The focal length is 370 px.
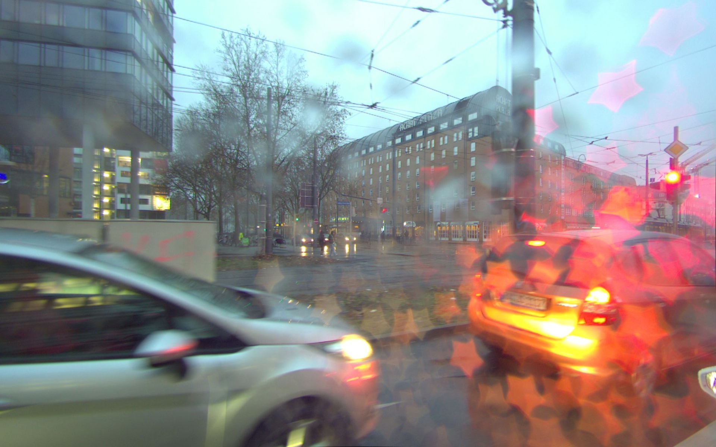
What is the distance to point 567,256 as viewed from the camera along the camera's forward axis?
392 centimetres

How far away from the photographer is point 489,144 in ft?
23.9

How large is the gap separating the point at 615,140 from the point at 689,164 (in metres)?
2.04

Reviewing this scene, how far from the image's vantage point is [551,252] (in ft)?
12.9

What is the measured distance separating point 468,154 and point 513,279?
73.1 m

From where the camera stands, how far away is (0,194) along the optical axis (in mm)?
33569

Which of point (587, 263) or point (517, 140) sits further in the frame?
point (517, 140)

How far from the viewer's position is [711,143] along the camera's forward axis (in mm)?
10558

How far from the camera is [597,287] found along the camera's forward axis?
310cm

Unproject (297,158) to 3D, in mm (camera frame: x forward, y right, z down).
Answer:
(33800, -5844, -5993)

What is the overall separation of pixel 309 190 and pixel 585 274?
37615 millimetres

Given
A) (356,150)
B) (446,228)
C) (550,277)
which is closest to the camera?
(550,277)

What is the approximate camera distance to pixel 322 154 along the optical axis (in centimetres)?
4181

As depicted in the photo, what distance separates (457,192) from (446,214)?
6.15 meters

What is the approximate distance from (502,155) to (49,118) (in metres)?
36.5

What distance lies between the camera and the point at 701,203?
10.7m

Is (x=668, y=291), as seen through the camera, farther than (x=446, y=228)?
No

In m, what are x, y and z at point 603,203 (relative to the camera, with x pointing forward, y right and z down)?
(12.21, 8.07, -0.72)

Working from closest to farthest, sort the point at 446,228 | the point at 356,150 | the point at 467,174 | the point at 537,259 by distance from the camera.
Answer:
1. the point at 537,259
2. the point at 356,150
3. the point at 467,174
4. the point at 446,228

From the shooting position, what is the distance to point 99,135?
1375 inches

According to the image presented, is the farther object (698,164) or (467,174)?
(467,174)

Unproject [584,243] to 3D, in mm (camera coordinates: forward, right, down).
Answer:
(3347, 2037, 148)

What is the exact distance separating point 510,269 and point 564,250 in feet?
2.62
